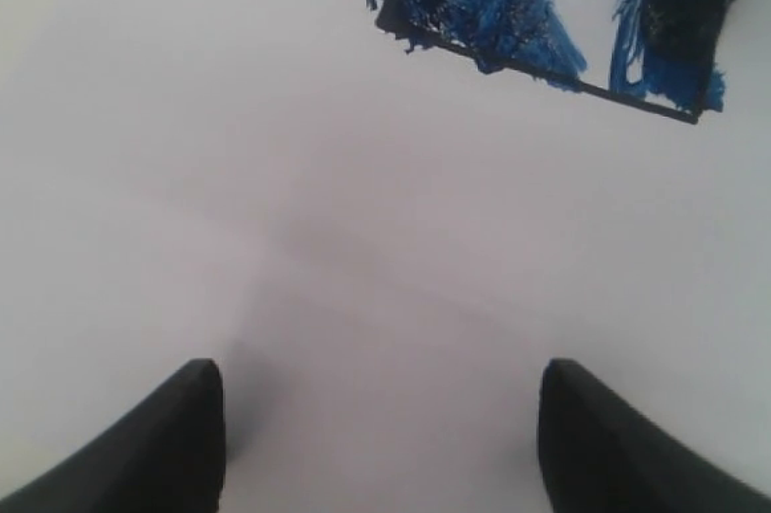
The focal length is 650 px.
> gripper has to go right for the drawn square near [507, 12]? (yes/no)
Yes
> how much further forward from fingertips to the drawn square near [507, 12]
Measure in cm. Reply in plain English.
The gripper's remaining advance to be level with the drawn square near [507, 12] is 7.4 centimetres.
